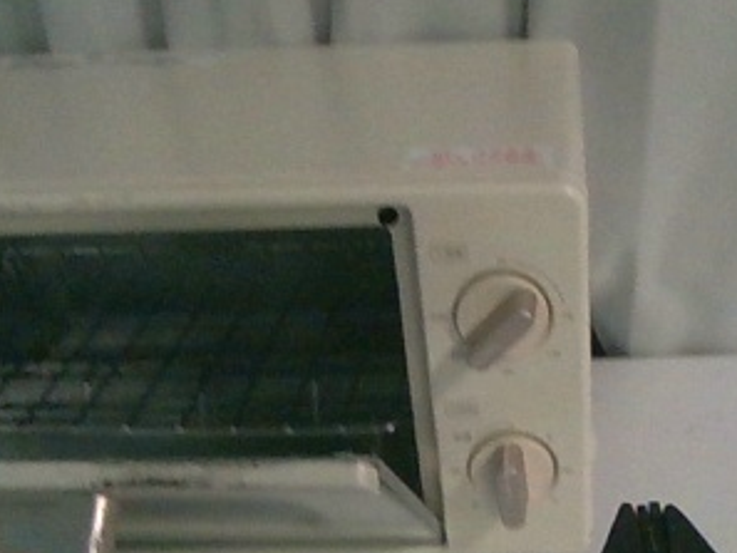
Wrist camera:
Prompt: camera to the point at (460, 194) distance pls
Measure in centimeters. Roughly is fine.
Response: 36 centimeters

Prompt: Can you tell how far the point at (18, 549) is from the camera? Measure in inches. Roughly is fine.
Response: 13 inches

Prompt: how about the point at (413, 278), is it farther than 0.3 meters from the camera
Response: yes

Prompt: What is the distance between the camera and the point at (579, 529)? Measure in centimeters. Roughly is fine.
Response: 41 centimeters

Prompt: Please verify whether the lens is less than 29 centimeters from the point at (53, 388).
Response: no

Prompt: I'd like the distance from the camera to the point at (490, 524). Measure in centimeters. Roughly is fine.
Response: 42 centimeters

